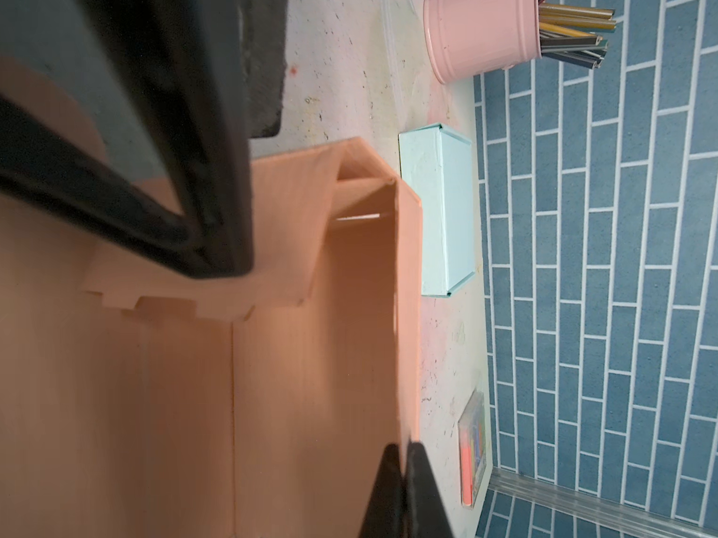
What is the depth value of the spot at pixel (707, 442)? Tell me briefly.
=> 47.9 cm.
Let me know the depth of the spot at pixel (353, 49). Tell me briefly.
=> Roughly 25.2 cm.
Depth of the spot at pixel (515, 446) minus depth of the spot at pixel (476, 442)? Tell me briefly.
=> I'd say 19.8 cm.
I need to know which of the spot at pixel (544, 352) and the spot at pixel (64, 45) is farther from the camera. Tell me briefly.
=> It would be the spot at pixel (544, 352).
